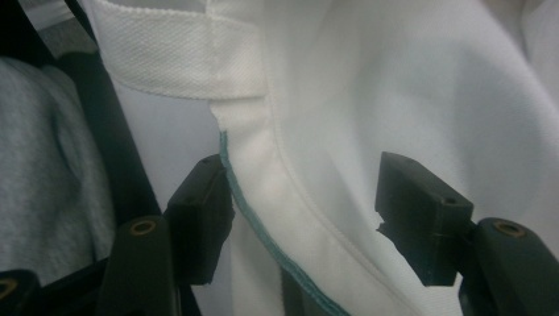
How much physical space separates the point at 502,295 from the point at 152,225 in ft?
0.236

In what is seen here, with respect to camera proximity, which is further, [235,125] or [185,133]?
[185,133]

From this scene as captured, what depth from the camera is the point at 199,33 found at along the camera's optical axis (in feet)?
0.272

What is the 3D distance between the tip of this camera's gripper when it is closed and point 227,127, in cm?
3.6

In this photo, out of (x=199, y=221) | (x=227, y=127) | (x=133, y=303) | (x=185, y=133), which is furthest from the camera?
(x=185, y=133)

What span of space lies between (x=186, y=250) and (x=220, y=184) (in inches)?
0.80

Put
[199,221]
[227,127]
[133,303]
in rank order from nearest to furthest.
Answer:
[133,303] → [199,221] → [227,127]

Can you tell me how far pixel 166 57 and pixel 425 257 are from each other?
0.091 meters

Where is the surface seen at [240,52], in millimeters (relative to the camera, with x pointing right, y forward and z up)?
(-12, 91, 34)

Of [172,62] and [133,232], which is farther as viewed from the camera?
[172,62]

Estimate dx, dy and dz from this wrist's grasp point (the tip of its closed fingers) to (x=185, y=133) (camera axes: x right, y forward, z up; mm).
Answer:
(-48, 9, 17)

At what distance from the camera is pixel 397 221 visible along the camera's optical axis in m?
0.086

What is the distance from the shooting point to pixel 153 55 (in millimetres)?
84

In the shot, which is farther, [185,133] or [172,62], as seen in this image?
[185,133]

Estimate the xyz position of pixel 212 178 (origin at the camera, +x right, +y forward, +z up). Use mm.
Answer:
(-19, 80, -6)

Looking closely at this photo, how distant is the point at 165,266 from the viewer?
0.182 feet

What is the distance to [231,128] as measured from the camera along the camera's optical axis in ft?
0.307

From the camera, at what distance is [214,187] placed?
0.254 feet

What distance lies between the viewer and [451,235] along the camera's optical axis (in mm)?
71

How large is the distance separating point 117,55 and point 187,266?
65mm

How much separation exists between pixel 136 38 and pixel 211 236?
2.37 inches

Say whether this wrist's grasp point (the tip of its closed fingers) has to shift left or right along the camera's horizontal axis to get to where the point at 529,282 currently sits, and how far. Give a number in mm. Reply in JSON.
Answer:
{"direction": "right", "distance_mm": 37}

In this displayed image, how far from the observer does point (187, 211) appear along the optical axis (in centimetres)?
6.8

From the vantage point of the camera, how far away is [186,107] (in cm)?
11.6

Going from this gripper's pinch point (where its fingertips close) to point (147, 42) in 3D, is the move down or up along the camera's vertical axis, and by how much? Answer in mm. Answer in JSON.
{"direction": "up", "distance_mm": 40}

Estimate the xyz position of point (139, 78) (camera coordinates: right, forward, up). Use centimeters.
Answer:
(-4.3, 8.8, 2.4)
